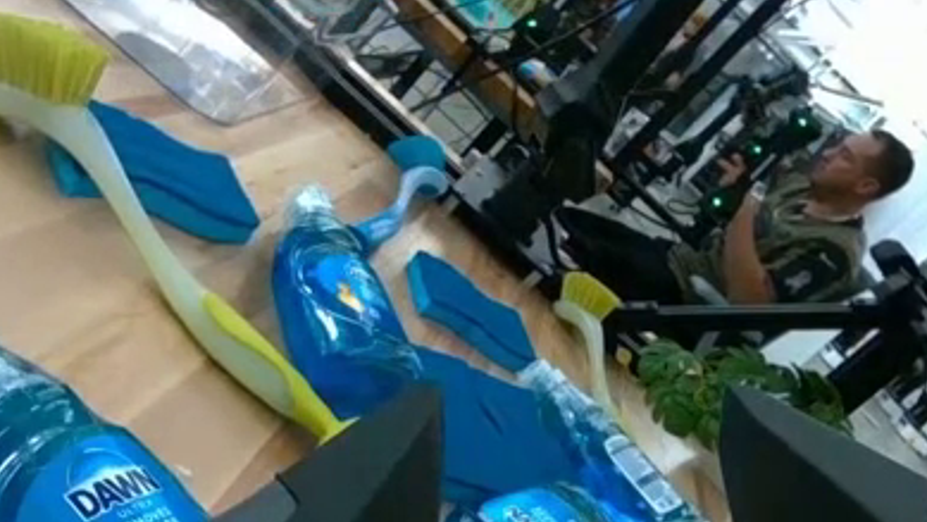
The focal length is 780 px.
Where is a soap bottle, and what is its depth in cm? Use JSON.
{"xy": [356, 358], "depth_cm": 37.2}
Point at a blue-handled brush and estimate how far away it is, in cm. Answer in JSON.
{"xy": [418, 153], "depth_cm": 76.2}
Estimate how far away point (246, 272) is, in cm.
42.6
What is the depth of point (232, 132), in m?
0.542
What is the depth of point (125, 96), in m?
0.469
